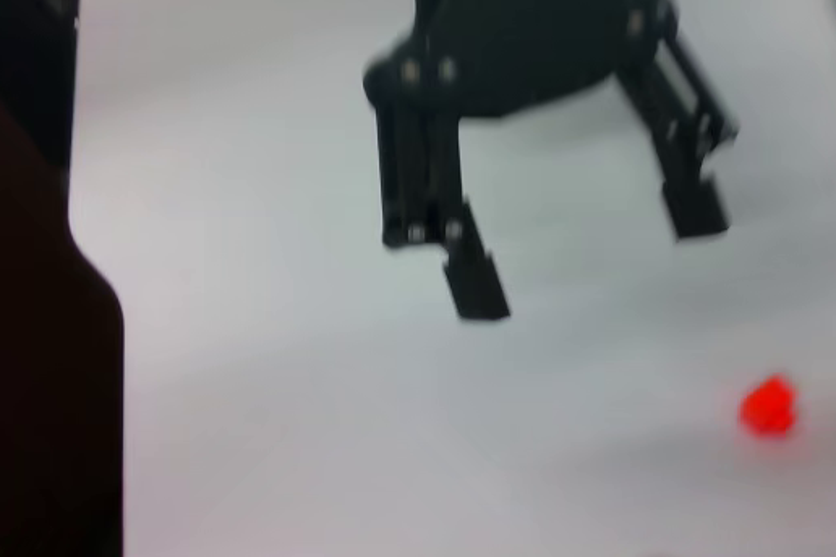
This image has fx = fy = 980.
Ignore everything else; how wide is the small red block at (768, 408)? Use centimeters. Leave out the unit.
1.9

